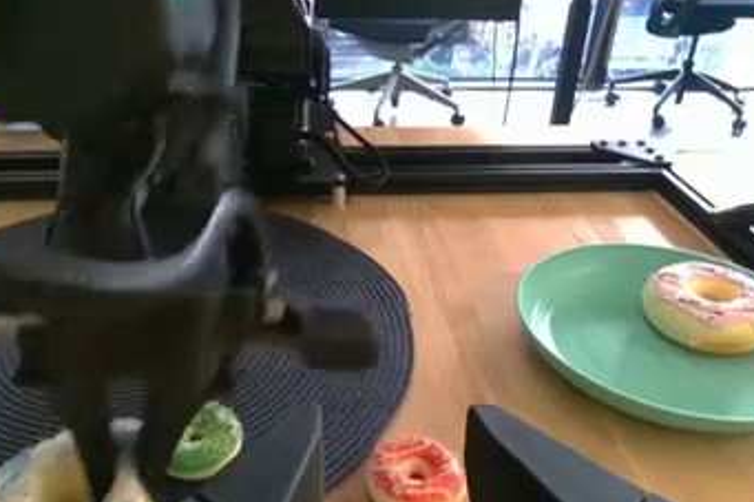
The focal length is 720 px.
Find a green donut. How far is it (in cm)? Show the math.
Pixel: (208, 447)
Endpoints: (193, 479), (228, 407)
Span in pixels = √((228 - 193)² + (479 - 407)²) = 80 px
True span ≈ 4.2 cm
Distance = focal length × true span / span in pixels = 720 × 4.2 / 80 = 37.8 cm
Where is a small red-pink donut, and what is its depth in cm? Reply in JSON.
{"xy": [416, 472], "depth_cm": 35.9}
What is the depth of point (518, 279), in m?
0.543
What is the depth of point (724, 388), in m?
0.435
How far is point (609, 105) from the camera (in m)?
3.363
